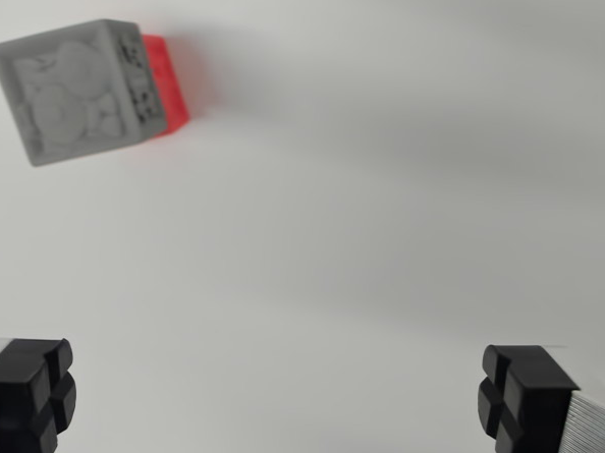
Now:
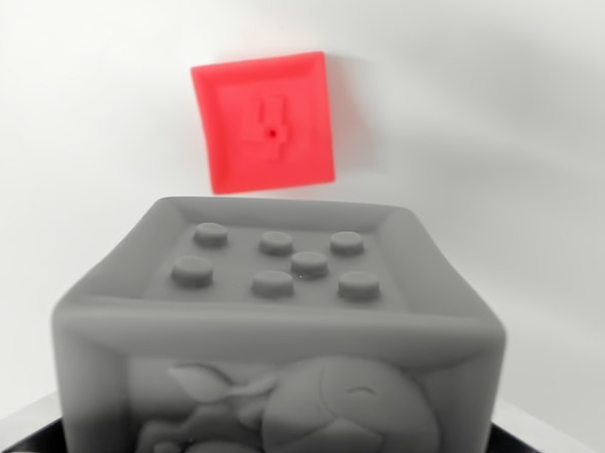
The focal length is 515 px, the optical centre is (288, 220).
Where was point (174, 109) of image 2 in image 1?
hidden
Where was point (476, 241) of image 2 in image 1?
[322, 172]
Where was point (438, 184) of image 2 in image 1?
[282, 129]
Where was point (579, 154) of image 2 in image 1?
[388, 88]
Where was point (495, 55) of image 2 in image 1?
[303, 18]
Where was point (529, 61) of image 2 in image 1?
[330, 19]
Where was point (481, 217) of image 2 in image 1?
[322, 151]
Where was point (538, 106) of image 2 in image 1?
[346, 54]
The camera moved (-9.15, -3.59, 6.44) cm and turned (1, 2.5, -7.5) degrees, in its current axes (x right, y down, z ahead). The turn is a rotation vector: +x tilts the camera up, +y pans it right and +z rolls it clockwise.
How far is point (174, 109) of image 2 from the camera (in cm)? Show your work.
Same point in image 1: hidden, so can't triangulate
Depth by eye ≈ 26.6 cm
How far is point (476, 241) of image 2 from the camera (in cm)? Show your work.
Same point in image 1: (322, 172)
Lens distortion: small
With the camera's turn undone = (322, 172) rotated by (-1, -2.5, 7.5) degrees = (305, 184)
Shift in x = 305 - 476 = -171 px
Pixels from centre = 305 - 288 = 17 px
Depth = (focal length × move right - pixels from centre × move ahead) / shift = (515 × (-9.15) - 17 × 6.44) / (-171) = (-4712.25 - 109.48) / (-171) = -4821.73 / (-171) = 28.2 cm
